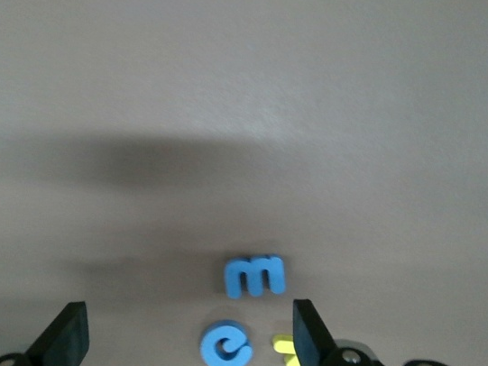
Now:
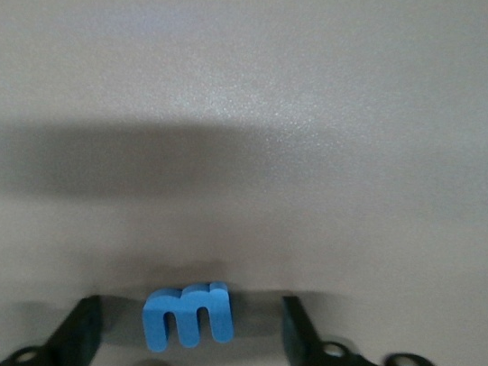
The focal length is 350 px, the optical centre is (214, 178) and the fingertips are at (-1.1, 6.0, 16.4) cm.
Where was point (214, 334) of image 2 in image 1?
[272, 288]
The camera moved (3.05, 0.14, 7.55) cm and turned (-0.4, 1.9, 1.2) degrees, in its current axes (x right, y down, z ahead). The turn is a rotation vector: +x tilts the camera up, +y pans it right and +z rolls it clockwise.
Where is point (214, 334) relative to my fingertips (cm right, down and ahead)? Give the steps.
In image 1: (272, 288)
Lens distortion: small
Without the rotation = (272, 288) rotated by (0.4, -1.9, -1.2) degrees = (262, 284)
Disparity in y = 284 - 334 = -50 px
Pixels from centre = 284 - 178 = 106 px
Depth = (focal length · move down - pixels from centre · move ahead) / disparity = (350 · 0.14 - 106 · 7.55) / (-50) = (49 - 800.3) / (-50) = -751.3 / (-50) = 15.0 cm
Right of the camera = (x - centre x) · depth / focal length = (214 - 214) · 15.0 / 350 = 0.0 cm
Down from the camera = (y - centre y) · depth / focal length = (334 - 178) · 15.0 / 350 = 6.7 cm
Offset = (right, down, depth) - fingertips = (0.0, 6.7, 15.0) - (-1.1, 6.0, 16.4) = (1.1, 0.7, -1.4) cm
Is that point where the fingertips would close? yes
